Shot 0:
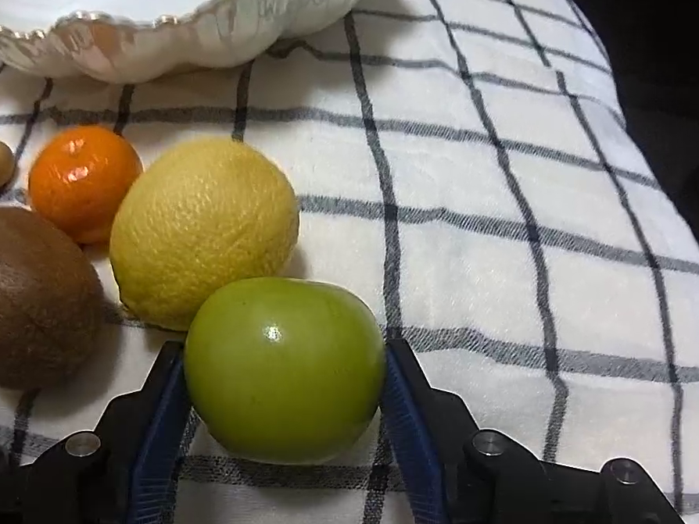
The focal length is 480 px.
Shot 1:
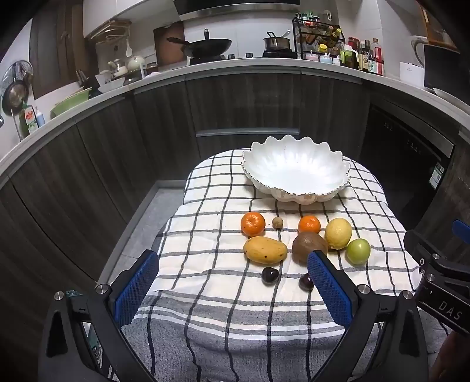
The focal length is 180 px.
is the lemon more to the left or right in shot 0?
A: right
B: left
B
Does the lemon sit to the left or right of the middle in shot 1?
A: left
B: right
B
